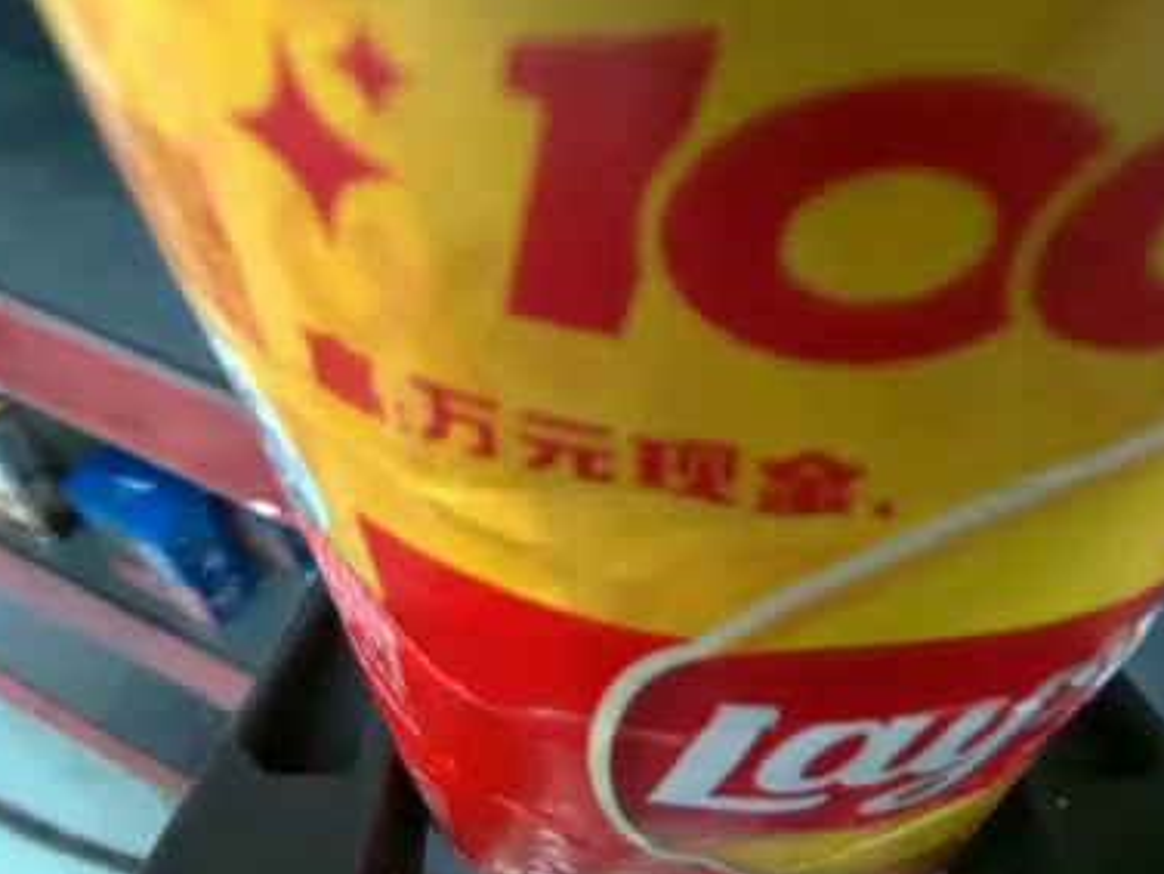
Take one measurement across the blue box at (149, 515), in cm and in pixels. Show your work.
Physical size ≈ 14.9 cm
Endpoints: (90, 456), (239, 605)
Size in the image = √((239 - 90)² + (605 - 456)²) = 211 px
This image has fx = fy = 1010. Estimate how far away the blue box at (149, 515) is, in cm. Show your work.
Distance = focal length × physical size / size in the image = 1010 × 14.9 / 211 = 71.3 cm
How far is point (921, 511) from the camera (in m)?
0.048
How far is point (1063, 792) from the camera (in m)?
0.083
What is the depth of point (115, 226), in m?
0.445
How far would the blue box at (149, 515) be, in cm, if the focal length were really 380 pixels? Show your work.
Distance = focal length × physical size / size in the image = 380 × 14.9 / 211 = 26.8 cm
